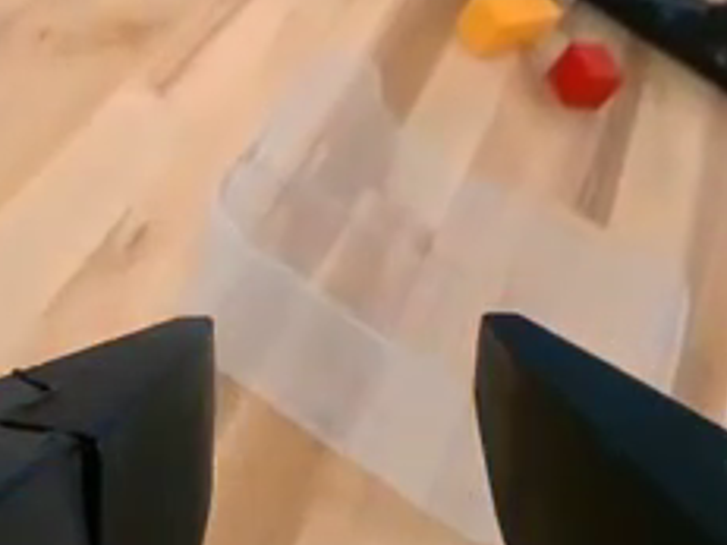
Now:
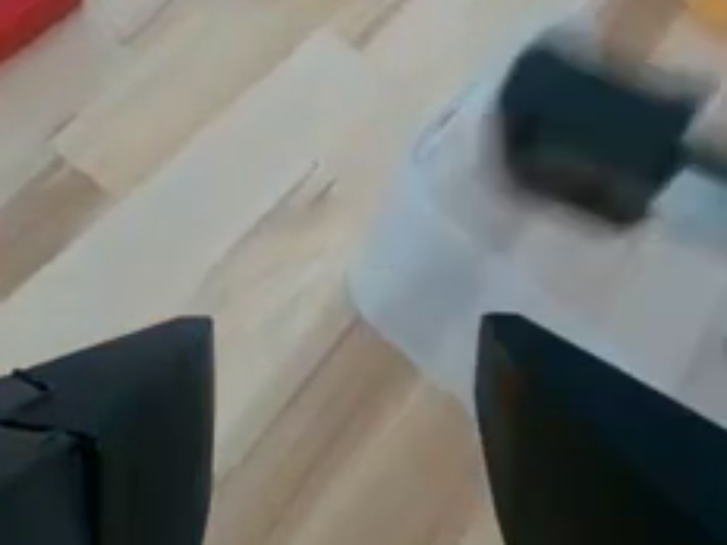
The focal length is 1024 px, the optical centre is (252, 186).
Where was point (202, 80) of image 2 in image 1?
[17, 135]
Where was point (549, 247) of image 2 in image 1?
[351, 266]
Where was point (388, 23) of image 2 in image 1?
[189, 67]
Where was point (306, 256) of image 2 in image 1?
[131, 295]
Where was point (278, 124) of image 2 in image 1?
[93, 172]
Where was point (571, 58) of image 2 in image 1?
moved
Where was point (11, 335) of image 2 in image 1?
out of view
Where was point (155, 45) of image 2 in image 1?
out of view
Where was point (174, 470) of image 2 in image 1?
on the gripper
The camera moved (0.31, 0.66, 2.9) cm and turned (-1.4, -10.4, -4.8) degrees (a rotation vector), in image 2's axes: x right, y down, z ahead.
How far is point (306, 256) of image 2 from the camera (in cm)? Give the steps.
In image 1: (131, 295)
Lens distortion: small
Without the rotation = (131, 295) rotated by (1.4, 10.4, 4.8) degrees = (310, 267)
Disparity in y = 267 - 256 = 11 px
Pixels from centre = 267 - 186 = 81 px
Depth = (focal length × move down - pixels from centre × move ahead) / disparity = (1024 × 0.66 - 81 × 2.9) / 11 = (675.84 - 234.9) / 11 = 440.94 / 11 = 40.1 cm
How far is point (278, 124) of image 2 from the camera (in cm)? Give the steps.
In image 1: (93, 172)
Lens distortion: small
Without the rotation = (93, 172) rotated by (1.4, 10.4, 4.8) degrees = (283, 142)
Disparity in y = 142 - 124 = 18 px
Pixels from centre = 142 - 186 = -44 px
Depth = (focal length × move down - pixels from centre × move ahead) / disparity = (1024 × 0.66 - (-44) × 2.9) / 18 = (675.84 - (-127.6)) / 18 = 803.44 / 18 = 44.6 cm
